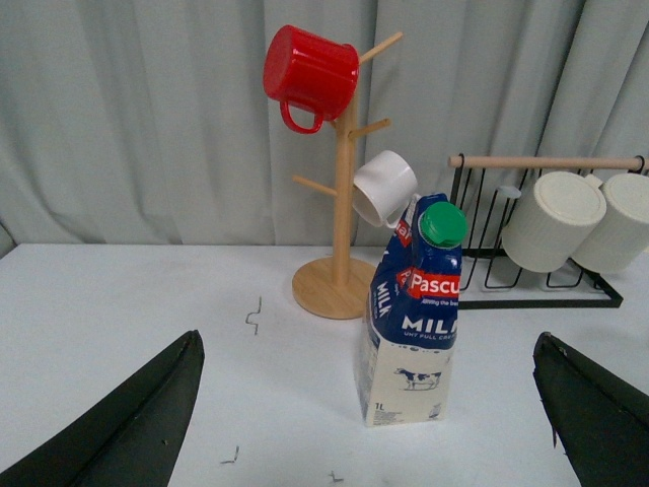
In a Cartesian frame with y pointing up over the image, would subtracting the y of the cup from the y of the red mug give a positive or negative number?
positive
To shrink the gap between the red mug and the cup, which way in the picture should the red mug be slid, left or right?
right
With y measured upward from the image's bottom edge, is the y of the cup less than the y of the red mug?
yes
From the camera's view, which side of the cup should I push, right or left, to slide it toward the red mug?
right
